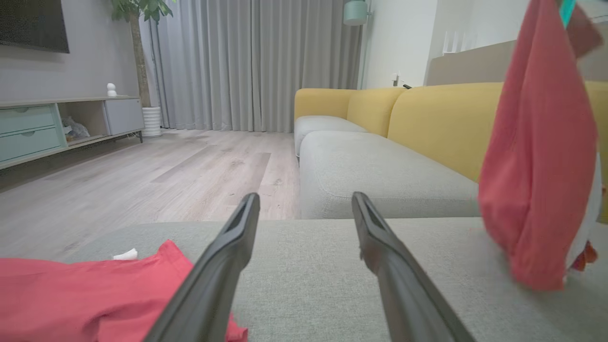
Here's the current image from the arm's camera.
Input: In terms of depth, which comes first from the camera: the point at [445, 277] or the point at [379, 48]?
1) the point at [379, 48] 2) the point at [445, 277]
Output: 2
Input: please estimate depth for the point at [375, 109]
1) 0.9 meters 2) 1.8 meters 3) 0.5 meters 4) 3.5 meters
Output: 2
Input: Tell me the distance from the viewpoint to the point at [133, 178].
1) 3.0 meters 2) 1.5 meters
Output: 2
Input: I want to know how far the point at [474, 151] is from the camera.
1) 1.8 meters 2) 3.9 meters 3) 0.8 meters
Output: 3
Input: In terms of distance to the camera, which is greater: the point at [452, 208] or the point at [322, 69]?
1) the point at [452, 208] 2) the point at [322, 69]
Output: 2
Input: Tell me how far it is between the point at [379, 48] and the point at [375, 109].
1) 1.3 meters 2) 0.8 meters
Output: 1
